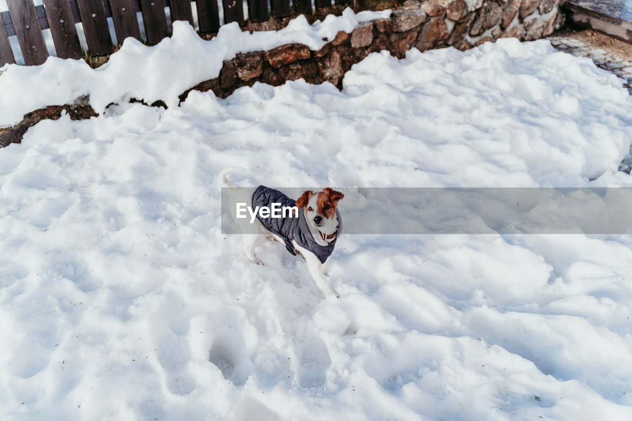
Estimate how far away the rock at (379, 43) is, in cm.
478.5
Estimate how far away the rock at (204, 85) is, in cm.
410.2
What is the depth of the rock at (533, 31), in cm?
567.6
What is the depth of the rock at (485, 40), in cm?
532.4
